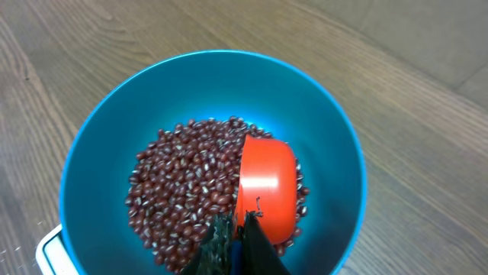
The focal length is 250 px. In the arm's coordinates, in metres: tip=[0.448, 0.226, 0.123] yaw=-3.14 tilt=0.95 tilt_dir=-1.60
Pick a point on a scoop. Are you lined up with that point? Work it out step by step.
Scoop: pixel (267, 195)
Going straight down, the gripper lands at: (235, 254)
Offset right in the image ≈ 0.013 m
Offset up in the image ≈ 0.018 m
Image right, in the arm's axes = (cos(yaw), sin(yaw)) = (cos(-3.14), sin(-3.14)) = (-1.000, -0.002)
Image up, in the arm's axes = (-sin(yaw), cos(yaw)) = (0.002, -1.000)
Move = offset right · image right + offset up · image up = 0.013 · (-1.000, -0.002) + 0.018 · (0.002, -1.000) = (-0.013, -0.018) m
Target = tip + move = (0.448, 0.226) + (-0.013, -0.018) = (0.435, 0.208) m
Length of the move = √((-0.013)² + (-0.018)²) = 0.022 m
Lined up (within 0.02 m)? 0.022 ≥ 0.02, so no
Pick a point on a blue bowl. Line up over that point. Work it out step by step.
Blue bowl: pixel (219, 84)
Going straight down, the gripper lands at: (235, 254)
Offset right in the image ≈ -0.018 m
Offset up in the image ≈ 0.117 m
Image right, in the arm's axes = (cos(yaw), sin(yaw)) = (cos(-3.14), sin(-3.14)) = (-1.000, -0.002)
Image up, in the arm's axes = (-sin(yaw), cos(yaw)) = (0.002, -1.000)
Move = offset right · image right + offset up · image up = -0.018 · (-1.000, -0.002) + 0.117 · (0.002, -1.000) = (0.018, -0.117) m
Target = tip + move = (0.448, 0.226) + (0.018, -0.117) = (0.466, 0.109) m
Length of the move = √(0.018² + (-0.117)²) = 0.118 m
Lined up to begin with (within 0.02 m)? 0.118 ≥ 0.02, so no
